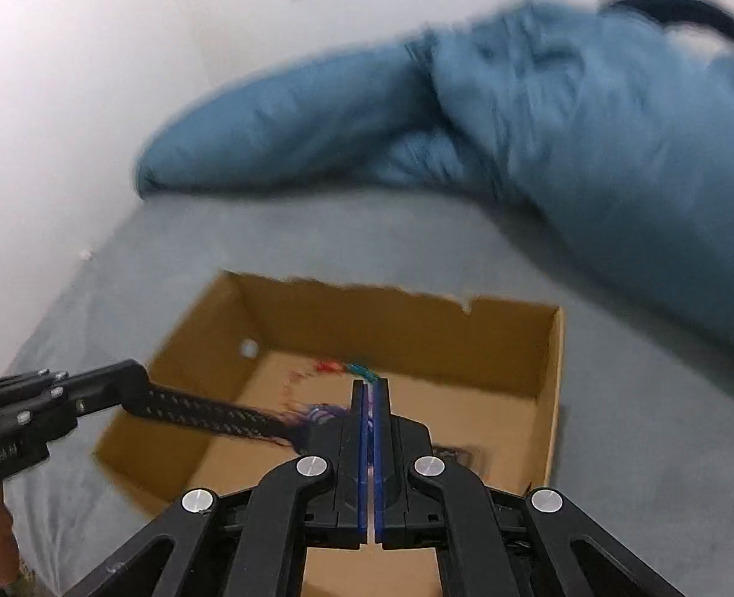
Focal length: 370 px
[request] How far apart, point to point, are pixel (639, 524) and pixel (653, 416)? Answer in inches. Just the number.
[reply] 3.9
[request] How far apart, point to point, are pixel (640, 423) and pixel (328, 306)? Answer in inches. Just the number.
[reply] 11.6
[request] How far apart, point to point, are pixel (592, 172) and pixel (552, 320)? Answer in inches. Just the number.
[reply] 5.1
[request] How far away does pixel (639, 524) sit from the point where this was shot? Answer in inches. Just the number.
[reply] 7.4
[request] Work out whether pixel (552, 320) or pixel (328, 306) is the more distant one.
[reply] pixel (328, 306)
